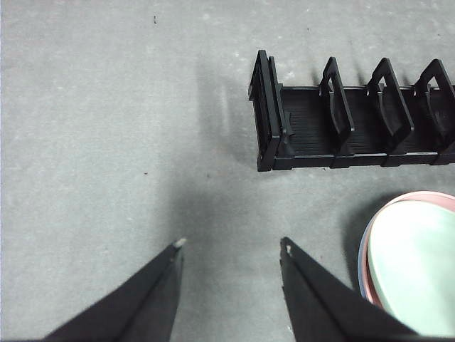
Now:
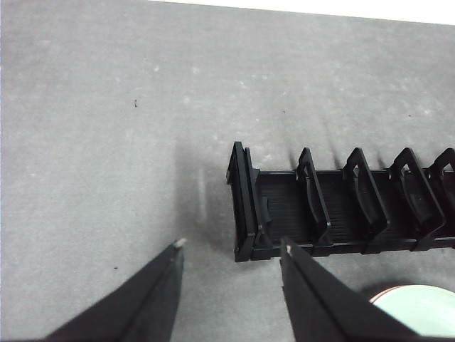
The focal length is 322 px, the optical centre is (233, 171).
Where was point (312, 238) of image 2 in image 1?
[334, 149]
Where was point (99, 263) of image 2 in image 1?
[130, 169]
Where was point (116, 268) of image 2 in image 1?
[145, 173]
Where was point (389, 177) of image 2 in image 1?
[414, 93]
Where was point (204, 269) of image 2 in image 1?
[228, 177]
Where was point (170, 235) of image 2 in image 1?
[195, 146]
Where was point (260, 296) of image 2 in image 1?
[282, 201]
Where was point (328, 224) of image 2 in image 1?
[352, 129]
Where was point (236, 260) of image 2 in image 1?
[258, 169]
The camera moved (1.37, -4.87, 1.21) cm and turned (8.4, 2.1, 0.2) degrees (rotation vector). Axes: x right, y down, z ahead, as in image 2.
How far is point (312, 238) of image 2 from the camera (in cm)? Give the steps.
Same point in image 1: (334, 149)
Lens distortion: small
Corrected for the turn = (334, 149) rotated by (-8.4, -2.1, -0.2) degrees = (321, 196)
Disparity in y = 196 - 238 = -42 px
Pixels from centre = 196 - 171 = 25 px
Depth = (focal length * move down - pixels from centre * move ahead) / disparity = (322 * (-4.87) - 25 * 1.21) / (-42) = (-1568.14 - 30.25) / (-42) = -1598.39 / (-42) = 38.1 cm
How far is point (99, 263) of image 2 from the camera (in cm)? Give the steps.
Same point in image 1: (130, 169)
Lens distortion: small
Corrected for the turn = (130, 169) rotated by (-8.4, -2.1, -0.2) degrees = (116, 217)
Disparity in y = 217 - 263 = -46 px
Pixels from centre = 217 - 171 = 46 px
Depth = (focal length * move down - pixels from centre * move ahead) / disparity = (322 * (-4.87) - 46 * 1.21) / (-46) = (-1568.14 - 55.66) / (-46) = -1623.8 / (-46) = 35.3 cm
